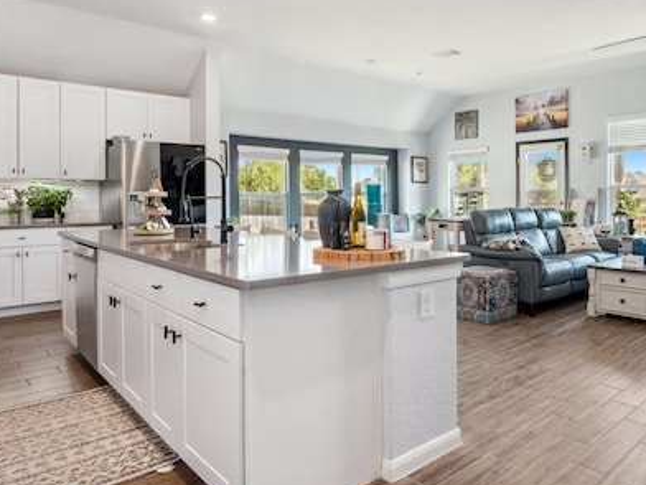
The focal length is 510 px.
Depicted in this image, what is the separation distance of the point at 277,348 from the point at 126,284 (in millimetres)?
1360

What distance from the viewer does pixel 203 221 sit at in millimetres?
6117

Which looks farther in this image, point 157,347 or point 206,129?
point 206,129

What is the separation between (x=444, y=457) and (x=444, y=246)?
673 cm

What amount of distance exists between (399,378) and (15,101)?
5222mm

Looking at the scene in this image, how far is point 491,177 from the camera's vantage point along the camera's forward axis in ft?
28.8

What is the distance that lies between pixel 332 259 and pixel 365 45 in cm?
444

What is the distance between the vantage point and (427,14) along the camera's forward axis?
4804 millimetres

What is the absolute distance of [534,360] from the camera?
3624 millimetres

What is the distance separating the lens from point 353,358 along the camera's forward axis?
2100 millimetres

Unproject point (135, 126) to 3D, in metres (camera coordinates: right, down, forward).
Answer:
(-2.15, -1.37, 6.18)

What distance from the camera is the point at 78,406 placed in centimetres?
320

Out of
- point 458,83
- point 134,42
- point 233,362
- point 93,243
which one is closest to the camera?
point 233,362

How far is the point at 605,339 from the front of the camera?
13.5 feet

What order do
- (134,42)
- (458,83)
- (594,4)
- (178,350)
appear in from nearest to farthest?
1. (178,350)
2. (594,4)
3. (134,42)
4. (458,83)

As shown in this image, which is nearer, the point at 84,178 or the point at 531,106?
the point at 84,178

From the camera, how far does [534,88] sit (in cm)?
799

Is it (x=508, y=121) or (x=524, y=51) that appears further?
(x=508, y=121)

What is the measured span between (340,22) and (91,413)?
13.3 feet

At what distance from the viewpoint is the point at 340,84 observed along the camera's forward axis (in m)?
7.63

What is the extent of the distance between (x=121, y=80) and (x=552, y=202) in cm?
648

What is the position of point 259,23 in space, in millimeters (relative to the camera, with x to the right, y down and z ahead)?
(-641, -2262, 5224)

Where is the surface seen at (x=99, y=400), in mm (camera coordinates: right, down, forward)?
(-1291, 913, 3286)
